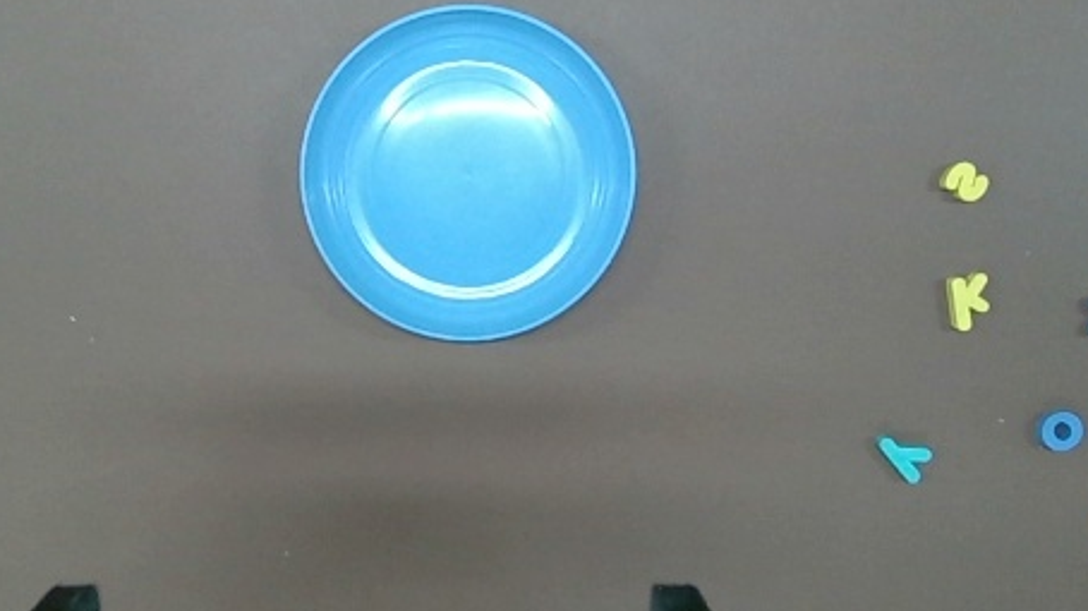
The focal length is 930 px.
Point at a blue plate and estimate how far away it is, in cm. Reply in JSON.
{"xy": [468, 154], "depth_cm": 56.1}
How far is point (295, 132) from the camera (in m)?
0.574
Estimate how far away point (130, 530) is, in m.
0.597
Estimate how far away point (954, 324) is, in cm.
56.9
